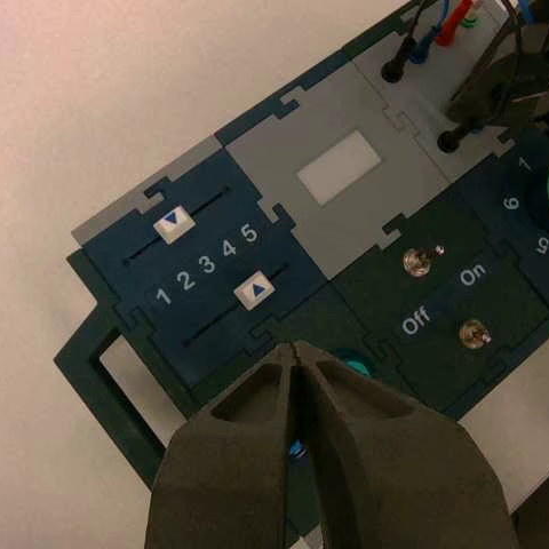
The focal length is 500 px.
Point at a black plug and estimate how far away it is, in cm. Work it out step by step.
Pixel: (392, 71)
Edges: (385, 80), (415, 41)
Apparent size = sqrt((415 - 385)**2 + (80 - 41)**2) = 49 px
Actual size ~ 2.9 cm
Depth = focal length * actual size / apparent size = 500 * 2.9 / 49 = 29.6 cm
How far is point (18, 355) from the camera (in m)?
0.34
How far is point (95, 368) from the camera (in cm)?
26.7
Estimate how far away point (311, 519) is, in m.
0.27
